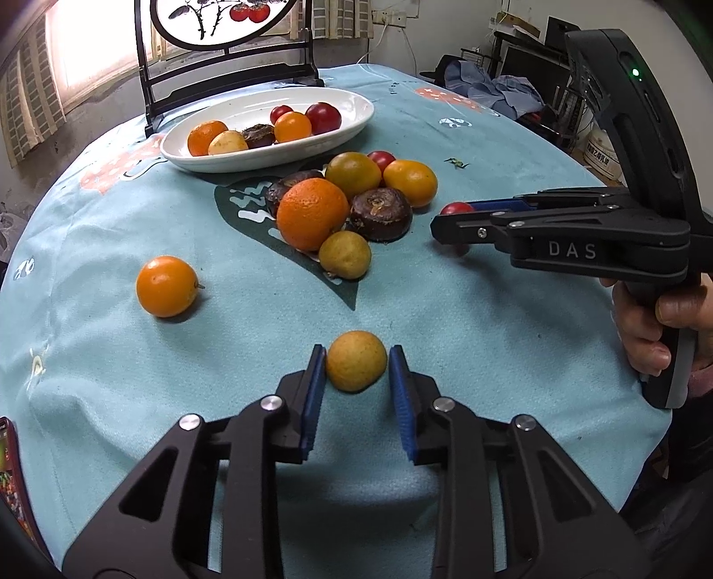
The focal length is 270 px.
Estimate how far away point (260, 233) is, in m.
0.180
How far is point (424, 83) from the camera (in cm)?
48.8
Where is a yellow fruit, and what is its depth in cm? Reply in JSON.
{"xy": [357, 358], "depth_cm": 10.9}
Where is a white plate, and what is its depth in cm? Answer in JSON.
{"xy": [243, 111], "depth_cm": 32.4}
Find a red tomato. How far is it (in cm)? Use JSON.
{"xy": [276, 111], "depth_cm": 26.7}
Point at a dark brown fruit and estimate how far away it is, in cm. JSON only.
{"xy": [382, 216], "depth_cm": 16.9}
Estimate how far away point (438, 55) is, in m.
1.059
